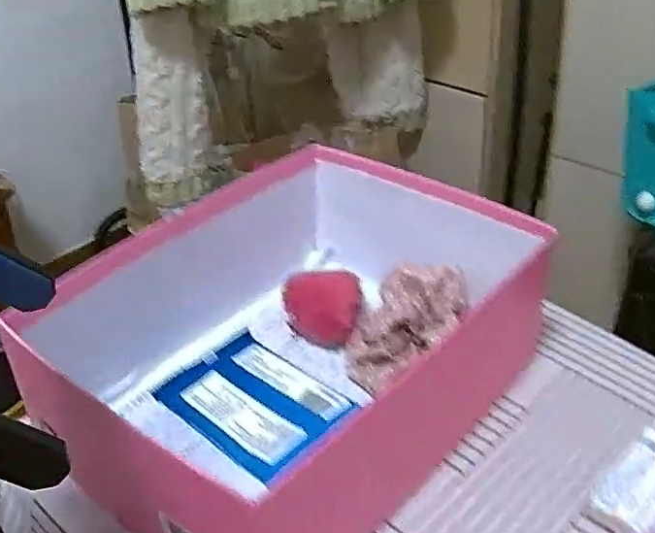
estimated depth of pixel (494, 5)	1.3 m.
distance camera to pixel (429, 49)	1.4 m.
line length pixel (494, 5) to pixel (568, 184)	0.4 m.
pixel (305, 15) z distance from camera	1.1 m.
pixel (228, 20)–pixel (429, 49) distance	0.5 m.
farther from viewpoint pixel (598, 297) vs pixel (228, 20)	Pixel (598, 297).
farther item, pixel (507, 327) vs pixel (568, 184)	Pixel (568, 184).
